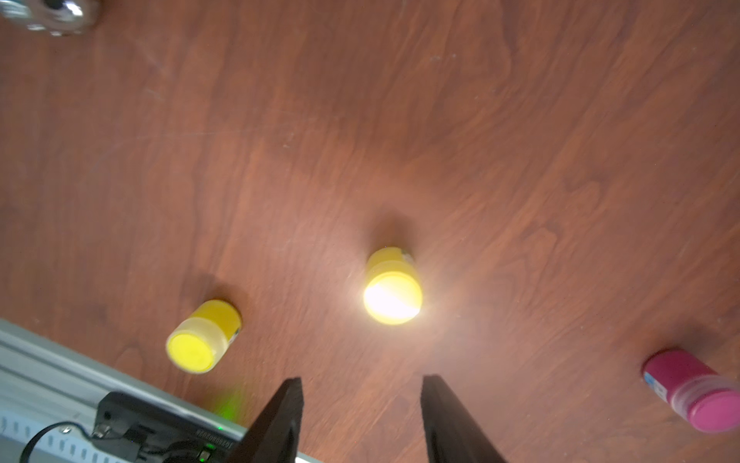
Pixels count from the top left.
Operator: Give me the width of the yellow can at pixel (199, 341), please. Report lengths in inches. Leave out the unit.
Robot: 1.3
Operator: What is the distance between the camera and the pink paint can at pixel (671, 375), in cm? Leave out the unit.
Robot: 17.1
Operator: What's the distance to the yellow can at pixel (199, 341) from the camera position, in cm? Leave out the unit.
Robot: 16.5
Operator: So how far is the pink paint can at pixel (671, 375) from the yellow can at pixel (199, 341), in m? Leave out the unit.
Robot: 0.311
